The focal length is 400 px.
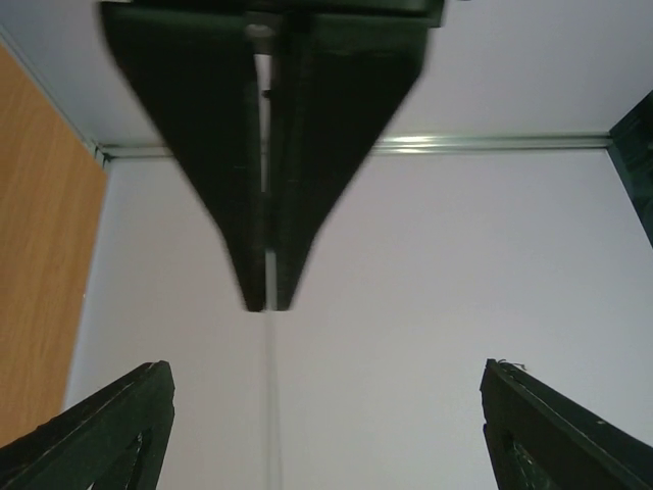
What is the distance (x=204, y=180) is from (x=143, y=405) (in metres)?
0.05

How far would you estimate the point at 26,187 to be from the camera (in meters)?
0.47

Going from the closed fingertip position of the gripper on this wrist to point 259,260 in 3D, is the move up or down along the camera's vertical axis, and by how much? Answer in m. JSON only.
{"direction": "up", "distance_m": 0.029}

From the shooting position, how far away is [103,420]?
0.07 m

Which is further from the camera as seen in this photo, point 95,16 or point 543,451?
point 95,16

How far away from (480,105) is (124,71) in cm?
71.7

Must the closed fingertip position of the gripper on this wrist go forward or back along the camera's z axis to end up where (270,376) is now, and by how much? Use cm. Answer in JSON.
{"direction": "forward", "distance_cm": 48.9}

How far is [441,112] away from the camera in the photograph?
68.7 centimetres

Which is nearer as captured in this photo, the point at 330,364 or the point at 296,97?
the point at 296,97

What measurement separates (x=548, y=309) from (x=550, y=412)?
0.65 metres

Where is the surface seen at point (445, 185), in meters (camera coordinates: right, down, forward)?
(0.219, -0.102, 0.723)

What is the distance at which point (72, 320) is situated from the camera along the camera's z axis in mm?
553

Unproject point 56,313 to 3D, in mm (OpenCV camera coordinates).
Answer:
(-348, 94, 517)

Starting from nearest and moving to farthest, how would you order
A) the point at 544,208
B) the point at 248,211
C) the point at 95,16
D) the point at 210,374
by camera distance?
the point at 248,211, the point at 95,16, the point at 210,374, the point at 544,208

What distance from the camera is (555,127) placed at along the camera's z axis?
0.74m

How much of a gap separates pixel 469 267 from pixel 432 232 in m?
0.09

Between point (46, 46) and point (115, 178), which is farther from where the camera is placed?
point (115, 178)

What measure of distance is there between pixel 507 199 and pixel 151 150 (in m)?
0.65

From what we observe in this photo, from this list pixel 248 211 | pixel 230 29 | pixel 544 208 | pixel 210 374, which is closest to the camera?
pixel 230 29

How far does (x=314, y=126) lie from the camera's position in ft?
0.22

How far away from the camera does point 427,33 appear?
0.06 metres

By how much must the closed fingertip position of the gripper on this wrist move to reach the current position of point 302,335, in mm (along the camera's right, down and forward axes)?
(-33, 107, 514)

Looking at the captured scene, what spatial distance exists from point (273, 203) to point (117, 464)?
0.199ft

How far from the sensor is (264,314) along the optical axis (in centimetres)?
62.2

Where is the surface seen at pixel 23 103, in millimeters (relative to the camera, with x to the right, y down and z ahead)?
(-360, -166, 477)

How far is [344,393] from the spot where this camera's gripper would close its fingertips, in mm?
515

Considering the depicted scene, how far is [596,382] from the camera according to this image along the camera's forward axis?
1.923ft
